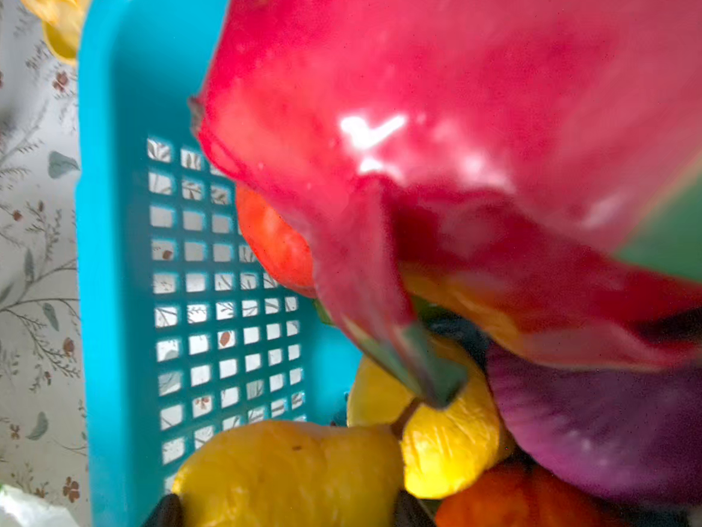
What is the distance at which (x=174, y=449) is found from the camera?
0.126 m

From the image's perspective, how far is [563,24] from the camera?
4.8cm

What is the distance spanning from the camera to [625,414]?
4.54 inches

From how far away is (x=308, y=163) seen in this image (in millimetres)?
64

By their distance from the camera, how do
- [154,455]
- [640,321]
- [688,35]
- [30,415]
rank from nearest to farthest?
[688,35] → [640,321] → [154,455] → [30,415]

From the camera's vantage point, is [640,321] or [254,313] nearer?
[640,321]

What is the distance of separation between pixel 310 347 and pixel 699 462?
134mm

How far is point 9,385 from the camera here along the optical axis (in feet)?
0.885

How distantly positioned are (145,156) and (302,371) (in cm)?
11.2

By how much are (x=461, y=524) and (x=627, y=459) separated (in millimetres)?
54

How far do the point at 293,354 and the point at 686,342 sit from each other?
0.467 feet

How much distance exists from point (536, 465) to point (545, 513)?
0.067ft

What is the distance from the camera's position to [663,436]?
113mm

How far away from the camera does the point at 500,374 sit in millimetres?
139

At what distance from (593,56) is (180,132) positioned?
128 millimetres

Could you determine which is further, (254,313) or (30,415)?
(30,415)

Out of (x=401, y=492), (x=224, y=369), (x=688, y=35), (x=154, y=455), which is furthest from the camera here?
(x=224, y=369)

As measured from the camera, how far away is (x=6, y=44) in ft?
0.916

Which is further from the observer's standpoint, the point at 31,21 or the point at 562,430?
the point at 31,21

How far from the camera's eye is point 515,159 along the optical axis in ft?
0.171

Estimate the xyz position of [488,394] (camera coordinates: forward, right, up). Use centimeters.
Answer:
(14.4, 4.5, -4.2)

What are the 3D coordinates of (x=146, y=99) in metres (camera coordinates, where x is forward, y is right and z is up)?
(0.128, -0.068, 0.051)

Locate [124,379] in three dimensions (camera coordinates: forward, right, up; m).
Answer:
(0.113, -0.070, -0.033)
